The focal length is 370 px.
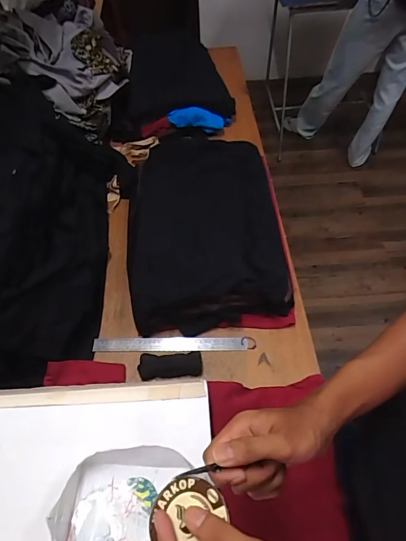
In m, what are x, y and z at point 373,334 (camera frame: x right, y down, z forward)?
(0.760, 0.284, 1.645)

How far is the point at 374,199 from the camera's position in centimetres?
211.9

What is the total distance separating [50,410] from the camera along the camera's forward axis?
0.55 metres

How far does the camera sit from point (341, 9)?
1918 millimetres

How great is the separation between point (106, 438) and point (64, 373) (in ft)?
0.81

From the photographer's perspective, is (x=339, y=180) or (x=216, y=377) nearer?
(x=216, y=377)

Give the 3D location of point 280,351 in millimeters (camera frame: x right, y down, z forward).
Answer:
(162, 170, 775)

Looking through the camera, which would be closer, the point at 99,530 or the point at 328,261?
the point at 99,530

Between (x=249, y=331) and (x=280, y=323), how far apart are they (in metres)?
0.07

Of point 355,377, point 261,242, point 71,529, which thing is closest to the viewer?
point 355,377

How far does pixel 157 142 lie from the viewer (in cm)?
112.5

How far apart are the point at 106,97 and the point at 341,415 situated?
3.372 ft

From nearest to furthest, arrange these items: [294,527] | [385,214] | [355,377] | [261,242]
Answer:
[355,377], [294,527], [261,242], [385,214]

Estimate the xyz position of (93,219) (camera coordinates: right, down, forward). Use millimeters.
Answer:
(-273, -127, 916)

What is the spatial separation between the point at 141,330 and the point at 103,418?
0.27 m

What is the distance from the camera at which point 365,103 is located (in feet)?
8.14

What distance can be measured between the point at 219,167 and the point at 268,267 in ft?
1.14

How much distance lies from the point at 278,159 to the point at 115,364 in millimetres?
1870

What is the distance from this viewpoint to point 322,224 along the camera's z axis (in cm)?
200.7

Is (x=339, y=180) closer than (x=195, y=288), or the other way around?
(x=195, y=288)

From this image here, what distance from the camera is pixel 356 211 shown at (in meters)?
2.07

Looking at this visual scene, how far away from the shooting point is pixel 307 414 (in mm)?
359

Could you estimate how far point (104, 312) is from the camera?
33.51 inches
